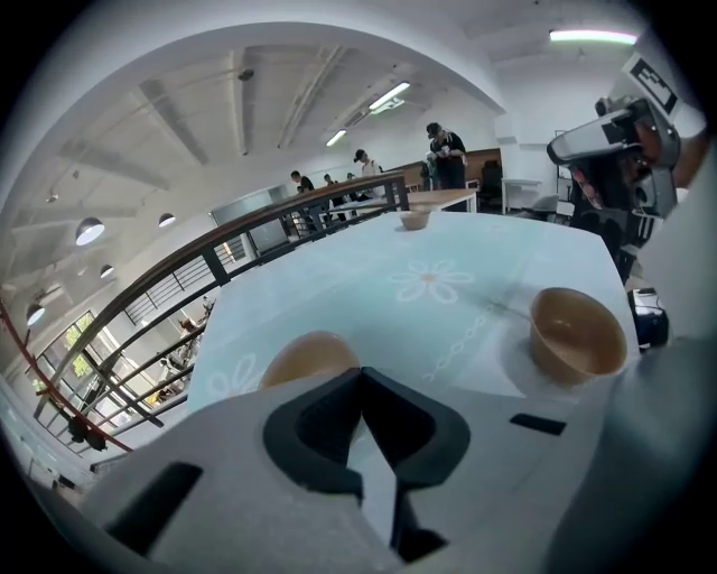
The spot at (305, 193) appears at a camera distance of 80cm.
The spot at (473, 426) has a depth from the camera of 10cm.
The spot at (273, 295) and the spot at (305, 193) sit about 65cm from each other.
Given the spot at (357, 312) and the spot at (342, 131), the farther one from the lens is the spot at (342, 131).
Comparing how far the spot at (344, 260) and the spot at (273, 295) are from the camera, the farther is the spot at (344, 260).
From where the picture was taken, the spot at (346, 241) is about 65cm away.
